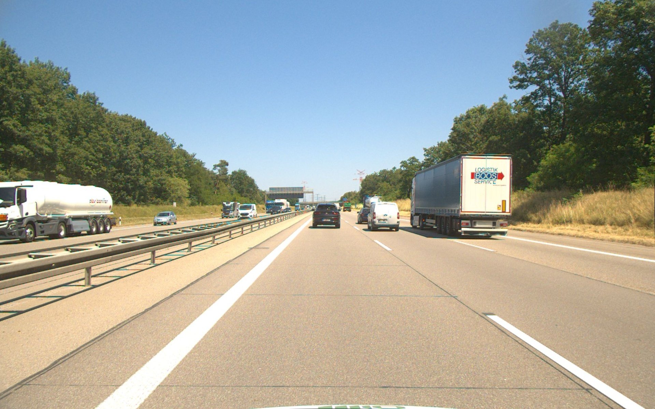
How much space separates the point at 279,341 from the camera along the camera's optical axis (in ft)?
20.8

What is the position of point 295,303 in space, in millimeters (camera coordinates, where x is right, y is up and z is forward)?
(-596, -1542, 8715)

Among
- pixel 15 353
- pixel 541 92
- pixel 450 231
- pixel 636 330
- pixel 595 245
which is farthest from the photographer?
pixel 541 92

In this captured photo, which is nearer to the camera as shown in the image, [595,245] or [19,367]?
[19,367]

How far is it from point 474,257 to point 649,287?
6673 mm

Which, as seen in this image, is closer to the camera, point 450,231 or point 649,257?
point 649,257

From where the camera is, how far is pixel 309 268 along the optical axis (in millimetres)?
13677

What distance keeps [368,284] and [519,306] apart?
10.4ft

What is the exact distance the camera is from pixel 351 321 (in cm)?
750

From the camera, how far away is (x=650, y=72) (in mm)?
37175

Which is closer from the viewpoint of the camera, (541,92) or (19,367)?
(19,367)

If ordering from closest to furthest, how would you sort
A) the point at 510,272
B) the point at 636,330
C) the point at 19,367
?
the point at 19,367
the point at 636,330
the point at 510,272

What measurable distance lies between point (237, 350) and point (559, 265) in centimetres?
1146

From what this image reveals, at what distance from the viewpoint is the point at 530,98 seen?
63441 millimetres

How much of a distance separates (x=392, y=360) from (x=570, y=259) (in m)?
13.1

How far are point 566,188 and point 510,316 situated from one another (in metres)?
44.8

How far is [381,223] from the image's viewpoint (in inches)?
1341

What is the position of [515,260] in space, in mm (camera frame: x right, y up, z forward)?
(5368, -1665, 16184)

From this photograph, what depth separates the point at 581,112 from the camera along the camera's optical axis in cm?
4096

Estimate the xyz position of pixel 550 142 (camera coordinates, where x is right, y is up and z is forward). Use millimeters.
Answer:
(24099, 6230, 61029)

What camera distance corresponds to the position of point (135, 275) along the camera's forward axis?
12293 millimetres

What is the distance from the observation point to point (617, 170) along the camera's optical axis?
3883cm

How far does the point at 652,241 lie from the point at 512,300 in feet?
58.8
